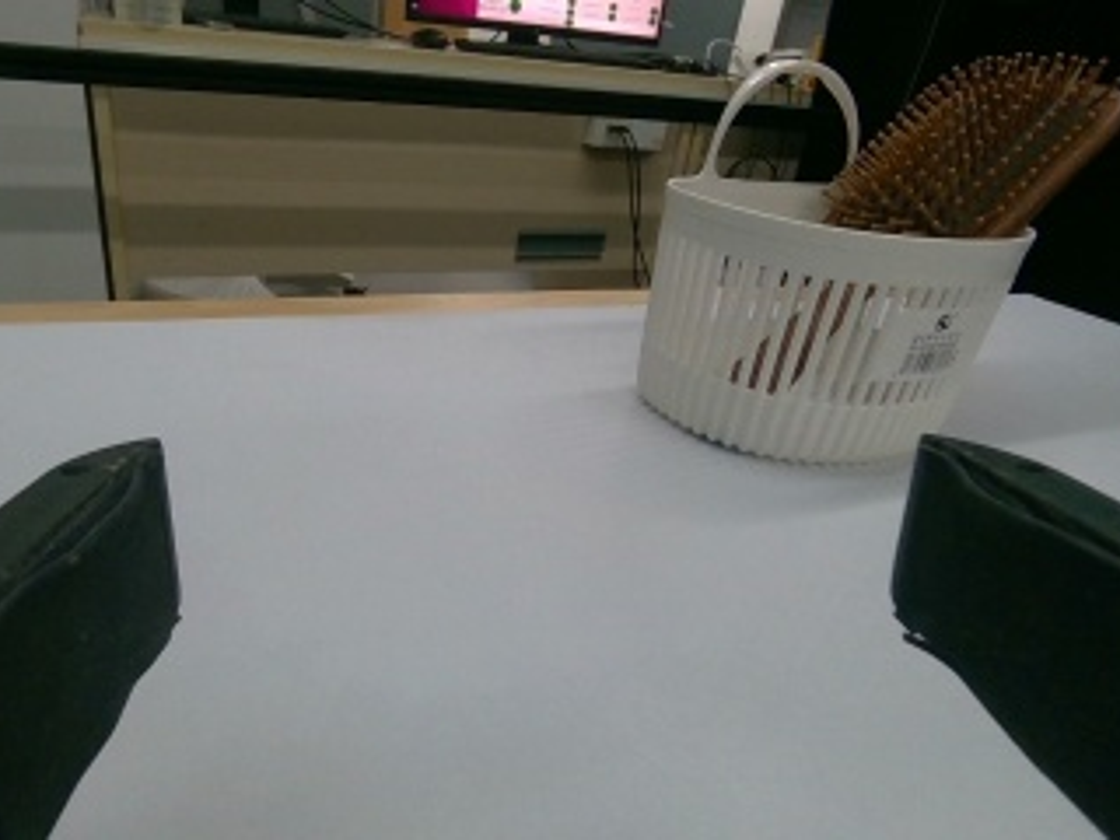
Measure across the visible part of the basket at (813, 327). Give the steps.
Physical size: about 14.3 cm
Opposite edges: (666, 203), (974, 354)
Size in pixels = sqrt((974 - 666)^2 + (354 - 203)^2) = 343 px
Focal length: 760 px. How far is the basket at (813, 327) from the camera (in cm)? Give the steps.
Distance = focal length * physical size / size in pixels = 760 * 14.3 / 343 = 31.7 cm
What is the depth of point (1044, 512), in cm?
7.3
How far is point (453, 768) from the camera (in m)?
0.18
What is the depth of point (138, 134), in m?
1.27
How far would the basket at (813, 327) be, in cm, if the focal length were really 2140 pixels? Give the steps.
Distance = focal length * physical size / size in pixels = 2140 * 14.3 / 343 = 89.2 cm
